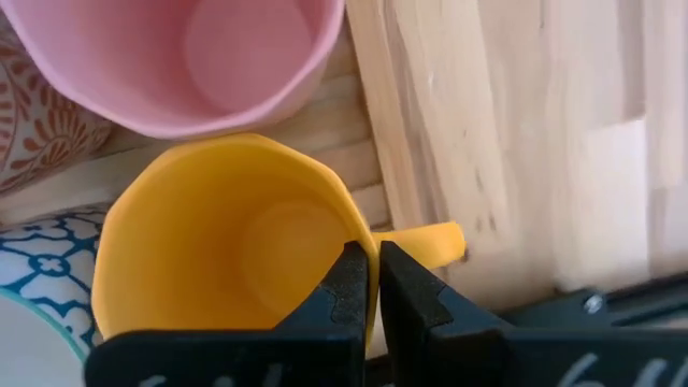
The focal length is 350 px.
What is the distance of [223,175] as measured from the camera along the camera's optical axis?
111mm

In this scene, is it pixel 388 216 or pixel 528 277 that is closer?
pixel 388 216

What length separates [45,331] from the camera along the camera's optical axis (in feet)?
0.351

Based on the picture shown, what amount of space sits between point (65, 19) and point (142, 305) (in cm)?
8.3

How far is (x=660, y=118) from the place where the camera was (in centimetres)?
21.5

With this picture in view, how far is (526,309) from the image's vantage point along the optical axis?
0.218m

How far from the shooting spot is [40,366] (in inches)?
4.29

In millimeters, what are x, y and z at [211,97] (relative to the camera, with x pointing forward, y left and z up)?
(187, 70, 53)

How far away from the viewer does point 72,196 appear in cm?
20.1

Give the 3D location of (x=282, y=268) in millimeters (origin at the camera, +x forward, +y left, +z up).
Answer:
(156, 27, -32)

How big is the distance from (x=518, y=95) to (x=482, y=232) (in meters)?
0.087

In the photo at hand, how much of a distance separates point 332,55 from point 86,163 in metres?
0.152

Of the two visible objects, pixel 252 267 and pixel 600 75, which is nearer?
pixel 252 267

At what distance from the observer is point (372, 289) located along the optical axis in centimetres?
9.6

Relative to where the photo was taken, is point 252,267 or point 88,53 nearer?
point 88,53

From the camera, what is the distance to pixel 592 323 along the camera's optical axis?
0.716 feet

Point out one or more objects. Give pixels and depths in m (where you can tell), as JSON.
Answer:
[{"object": "pink mug", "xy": [184, 59], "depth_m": 0.178}, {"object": "orange mug", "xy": [225, 247]}]

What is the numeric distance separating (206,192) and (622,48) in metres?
0.241
